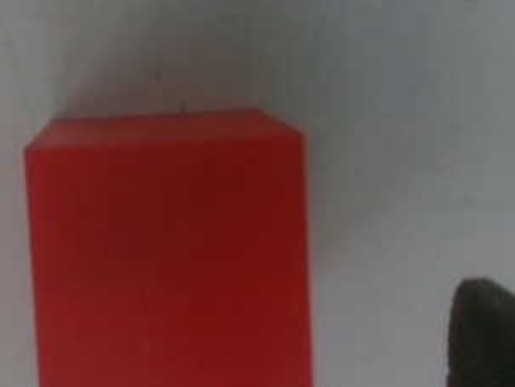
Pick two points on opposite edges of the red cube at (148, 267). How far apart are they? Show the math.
Real span: about 4.6 cm
Opposite edges: (33, 275), (306, 257)
Apparent span = sqrt((306 - 33)^2 + (275 - 257)^2) = 274 px
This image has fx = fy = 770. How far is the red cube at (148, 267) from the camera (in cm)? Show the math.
Depth = focal length * real span / apparent span = 770 * 4.6 / 274 = 12.9 cm
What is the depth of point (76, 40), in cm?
17.2
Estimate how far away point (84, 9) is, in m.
0.171
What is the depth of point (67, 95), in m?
0.173
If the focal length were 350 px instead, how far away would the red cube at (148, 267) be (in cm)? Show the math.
Depth = focal length * real span / apparent span = 350 * 4.6 / 274 = 5.9 cm
